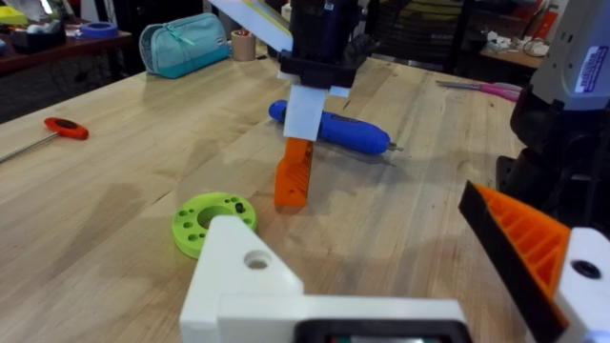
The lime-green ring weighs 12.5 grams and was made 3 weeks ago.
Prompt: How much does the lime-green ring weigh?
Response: The lime-green ring weighs 12.5 grams.

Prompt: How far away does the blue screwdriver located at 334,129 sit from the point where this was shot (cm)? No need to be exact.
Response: 51 cm

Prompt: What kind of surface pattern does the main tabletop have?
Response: The tabletop has a light wood grain pattern.

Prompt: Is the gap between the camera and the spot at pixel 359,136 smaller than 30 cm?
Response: no

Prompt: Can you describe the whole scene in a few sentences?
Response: A light wooden workbench holds a lime-green ring with small holes, a blue tool, a teal zippered pouch and a few other hand tools. White and black robot parts with orange pieces reach into view from the top, right and bottom. The background is darker and cluttered with other items.

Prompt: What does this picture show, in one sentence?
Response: It shows robot gripper parts over a wooden workbench with a green ring and several tools on it.

